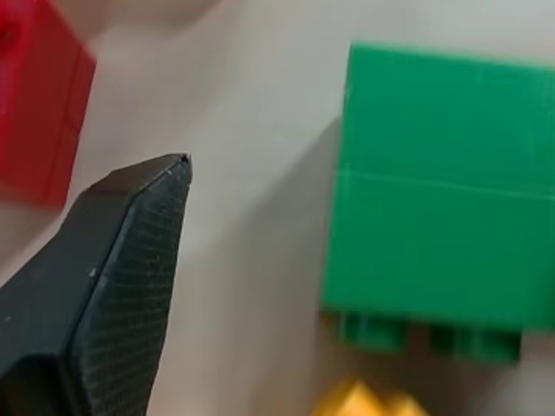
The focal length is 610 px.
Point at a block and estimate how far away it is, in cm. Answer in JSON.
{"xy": [447, 196], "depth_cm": 8.6}
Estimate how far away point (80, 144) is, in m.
0.115
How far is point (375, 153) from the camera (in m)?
0.089
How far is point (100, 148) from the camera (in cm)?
11.4
